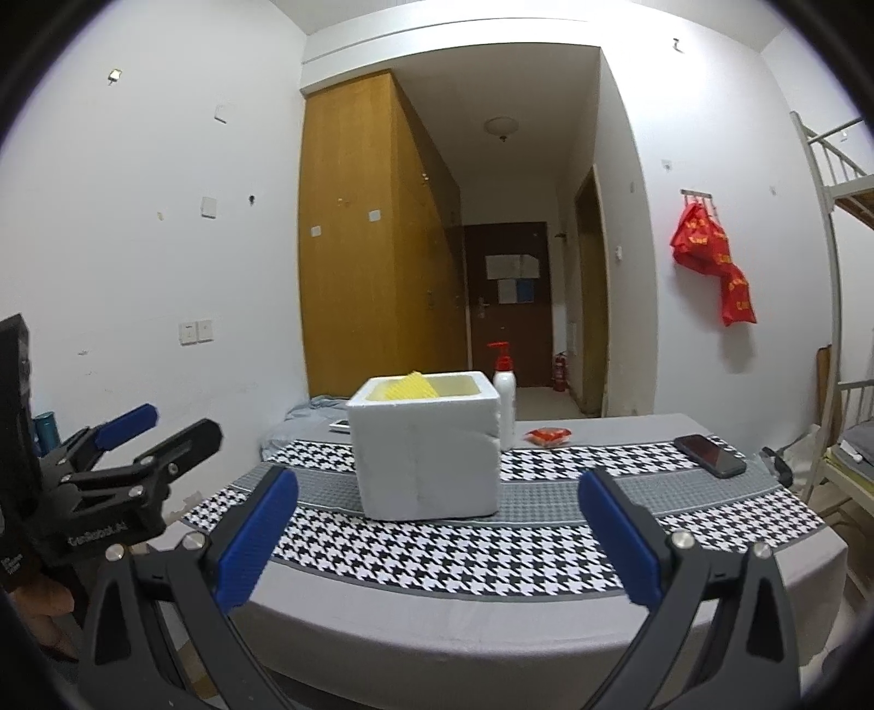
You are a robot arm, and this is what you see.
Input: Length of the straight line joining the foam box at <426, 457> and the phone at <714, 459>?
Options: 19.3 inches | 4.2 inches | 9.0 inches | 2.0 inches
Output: 19.3 inches
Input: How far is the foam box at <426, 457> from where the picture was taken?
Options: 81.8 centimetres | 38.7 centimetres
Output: 38.7 centimetres
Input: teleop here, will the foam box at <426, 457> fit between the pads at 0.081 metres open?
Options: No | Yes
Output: No
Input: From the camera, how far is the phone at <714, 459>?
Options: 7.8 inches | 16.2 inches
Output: 16.2 inches
